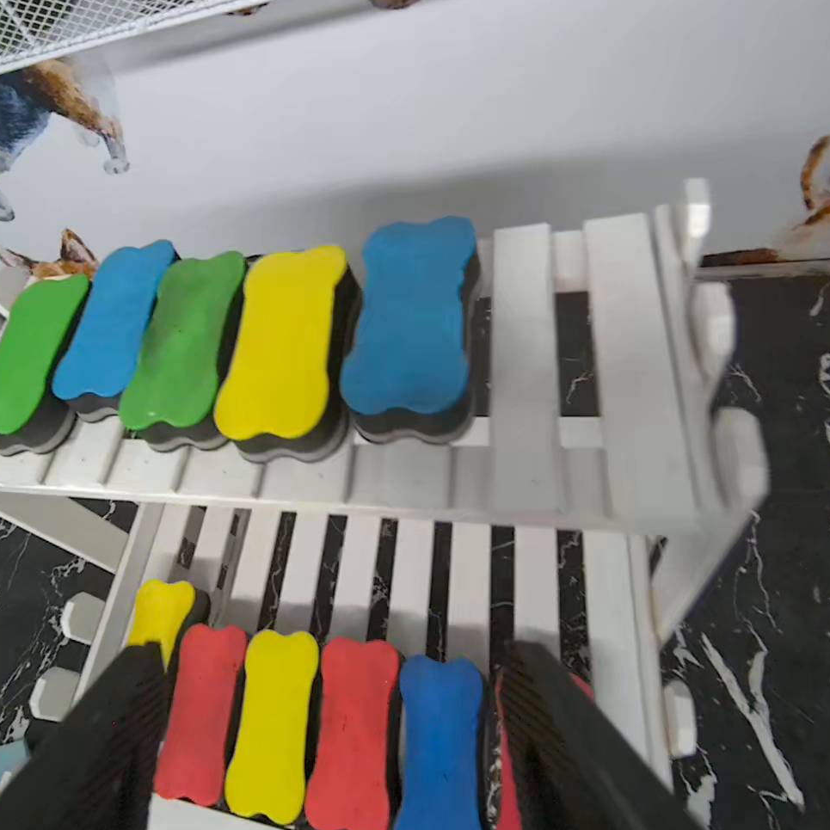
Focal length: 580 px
By how much should the gripper move forward to bring its tips level with the yellow eraser near (x=265, y=789)? Roughly is fine. 83 millimetres
How far to the side of the end effector does the blue eraser near (x=442, y=688) lie? Roughly is fine. right 46 millimetres
Tell me which way, left or right, the TCP should go for the red end eraser near (x=190, y=774). left
Tell me how to nudge the arm so it's aiming right at the yellow eraser near (x=265, y=789). Roughly is fine. left 32 millimetres, down 190 millimetres
Along the approach axis only, how far from the fingertips to the blue eraser near (x=442, y=688)? Roughly is fine. 101 millimetres
What is the remaining forward travel for the fingers to reach the red end eraser near (x=190, y=774)? Roughly is fine. 94 millimetres
